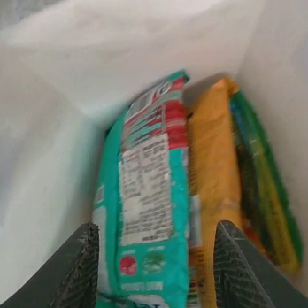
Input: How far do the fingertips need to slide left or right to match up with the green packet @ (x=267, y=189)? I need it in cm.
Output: right 7.8 cm
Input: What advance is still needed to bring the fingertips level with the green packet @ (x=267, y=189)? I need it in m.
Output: ~0.118 m
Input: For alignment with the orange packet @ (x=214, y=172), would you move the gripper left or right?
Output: right
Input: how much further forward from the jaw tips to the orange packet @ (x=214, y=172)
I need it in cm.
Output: ~9.7 cm
